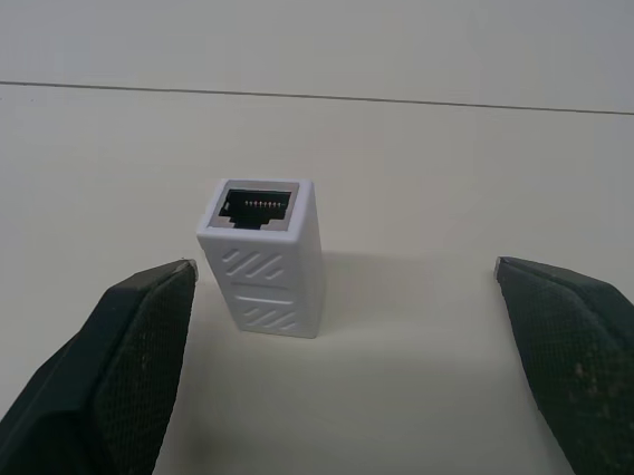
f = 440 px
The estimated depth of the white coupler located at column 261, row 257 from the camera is 9.1 centimeters.
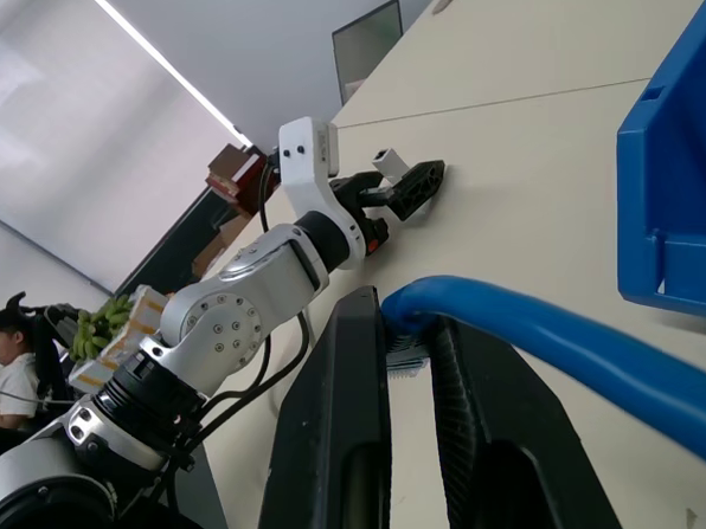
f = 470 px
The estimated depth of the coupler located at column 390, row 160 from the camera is 41.7 centimeters.
